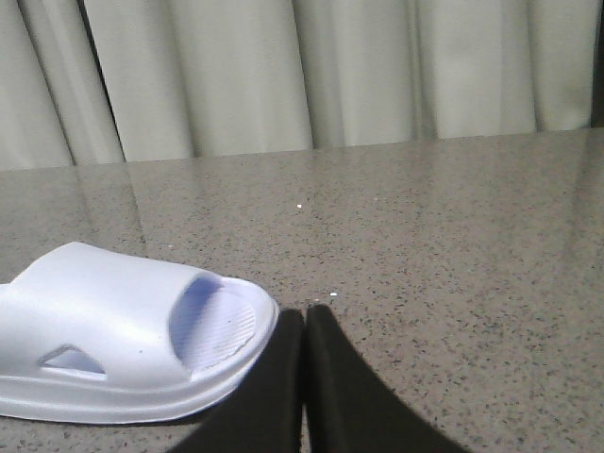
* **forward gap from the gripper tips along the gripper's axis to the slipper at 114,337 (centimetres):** 8.0
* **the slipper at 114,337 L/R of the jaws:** left
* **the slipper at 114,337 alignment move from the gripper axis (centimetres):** 8.6 left, 5.4 down
